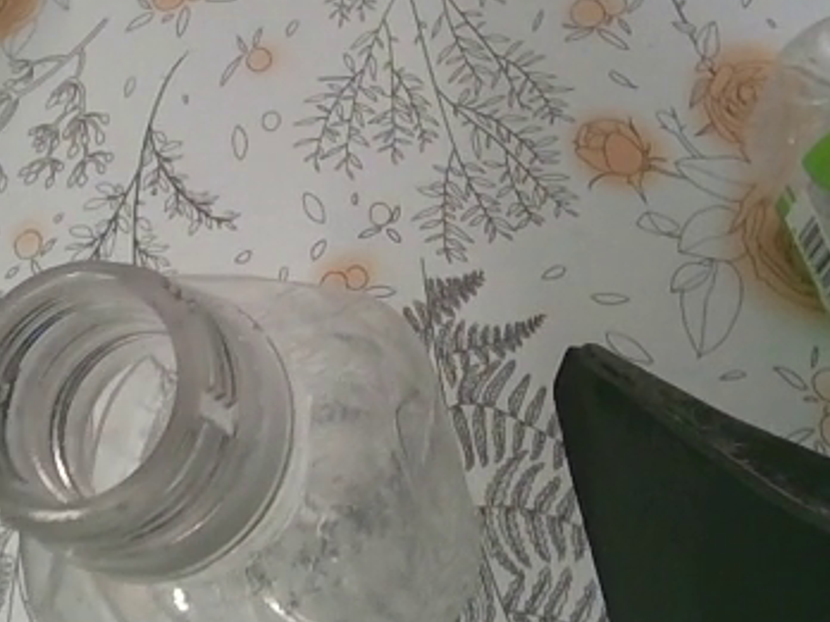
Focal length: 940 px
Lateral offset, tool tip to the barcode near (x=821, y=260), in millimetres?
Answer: 119 mm right.
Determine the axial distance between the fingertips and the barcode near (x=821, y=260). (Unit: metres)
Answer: 0.050 m.
